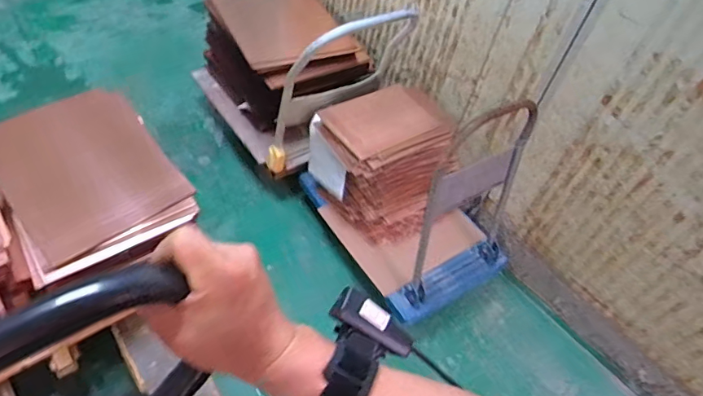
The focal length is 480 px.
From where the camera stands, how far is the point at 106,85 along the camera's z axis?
7.540 ft

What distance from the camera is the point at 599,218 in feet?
5.118

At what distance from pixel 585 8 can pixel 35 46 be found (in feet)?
8.290

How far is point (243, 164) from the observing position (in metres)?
2.055

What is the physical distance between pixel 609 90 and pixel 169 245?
1361 millimetres

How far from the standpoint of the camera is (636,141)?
1355 millimetres

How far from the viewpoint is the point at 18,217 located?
1.159 m

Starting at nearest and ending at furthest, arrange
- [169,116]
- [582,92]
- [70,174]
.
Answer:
[70,174] < [582,92] < [169,116]

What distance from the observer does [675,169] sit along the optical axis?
1.307 meters

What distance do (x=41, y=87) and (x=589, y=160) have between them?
238.9cm

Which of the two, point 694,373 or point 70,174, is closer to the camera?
point 70,174

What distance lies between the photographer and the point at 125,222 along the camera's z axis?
48.88 inches

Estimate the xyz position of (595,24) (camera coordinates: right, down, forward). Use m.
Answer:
(0.657, -0.468, 1.263)

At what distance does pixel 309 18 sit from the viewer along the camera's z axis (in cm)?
195.8

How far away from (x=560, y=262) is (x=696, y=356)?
1.500 ft

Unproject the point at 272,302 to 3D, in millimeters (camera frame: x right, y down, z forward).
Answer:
(-61, 80, 374)

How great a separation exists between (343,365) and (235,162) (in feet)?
5.868

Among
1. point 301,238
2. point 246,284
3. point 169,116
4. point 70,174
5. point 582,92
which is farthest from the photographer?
point 169,116

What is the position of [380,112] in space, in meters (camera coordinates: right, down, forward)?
(0.093, -0.281, 1.565)

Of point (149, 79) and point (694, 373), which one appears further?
point (149, 79)

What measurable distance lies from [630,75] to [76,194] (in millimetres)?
1484

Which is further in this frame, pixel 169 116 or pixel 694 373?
pixel 169 116

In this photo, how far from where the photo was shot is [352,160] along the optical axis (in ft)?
4.925
